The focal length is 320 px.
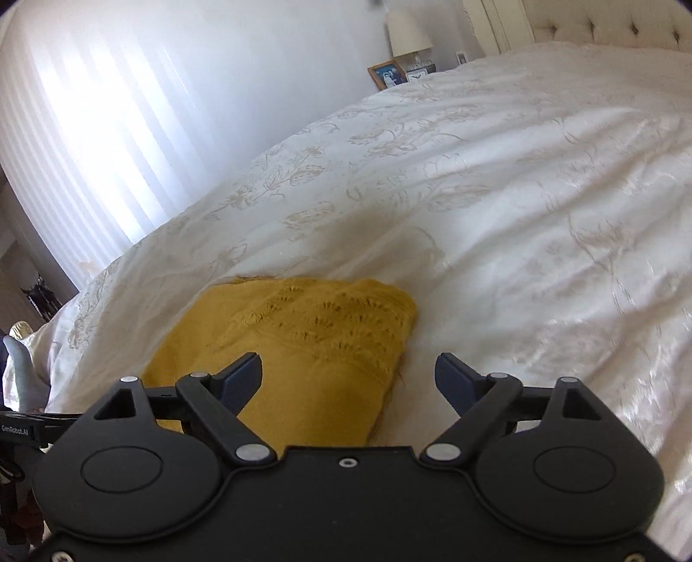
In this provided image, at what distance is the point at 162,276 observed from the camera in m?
0.456

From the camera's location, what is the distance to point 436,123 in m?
0.443

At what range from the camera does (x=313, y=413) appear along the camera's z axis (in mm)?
162

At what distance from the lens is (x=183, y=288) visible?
38.8cm

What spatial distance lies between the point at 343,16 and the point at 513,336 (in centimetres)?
167.2

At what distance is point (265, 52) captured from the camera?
3.610ft

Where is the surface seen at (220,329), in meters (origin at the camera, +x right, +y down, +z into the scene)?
(-0.110, 0.037, 0.258)

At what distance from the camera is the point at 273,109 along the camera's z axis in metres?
1.231

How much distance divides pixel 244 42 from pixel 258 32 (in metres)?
0.082

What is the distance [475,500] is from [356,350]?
144 millimetres

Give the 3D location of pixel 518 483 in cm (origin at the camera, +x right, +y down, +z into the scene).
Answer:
(3.0, 3.5, 4.4)

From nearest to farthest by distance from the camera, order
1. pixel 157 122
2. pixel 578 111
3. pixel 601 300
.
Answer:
pixel 601 300 → pixel 578 111 → pixel 157 122

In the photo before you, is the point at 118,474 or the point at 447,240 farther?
the point at 447,240

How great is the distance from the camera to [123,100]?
2.941ft

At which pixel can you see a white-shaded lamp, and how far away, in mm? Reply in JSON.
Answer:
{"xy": [409, 32], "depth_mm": 1119}

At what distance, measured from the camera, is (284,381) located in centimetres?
18.4

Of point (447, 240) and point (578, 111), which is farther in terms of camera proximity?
point (578, 111)

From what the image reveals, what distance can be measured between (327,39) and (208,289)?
1.453 meters
